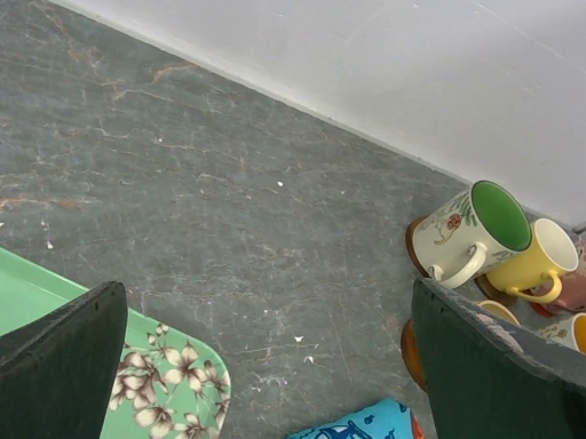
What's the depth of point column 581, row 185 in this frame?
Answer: roughly 89.0cm
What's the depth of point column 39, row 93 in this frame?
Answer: roughly 52.5cm
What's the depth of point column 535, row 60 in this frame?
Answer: roughly 68.5cm
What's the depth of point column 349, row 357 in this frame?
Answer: roughly 55.1cm
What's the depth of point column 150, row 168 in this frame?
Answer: roughly 54.5cm
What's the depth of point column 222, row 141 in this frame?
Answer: roughly 62.1cm
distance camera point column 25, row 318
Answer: roughly 40.2cm
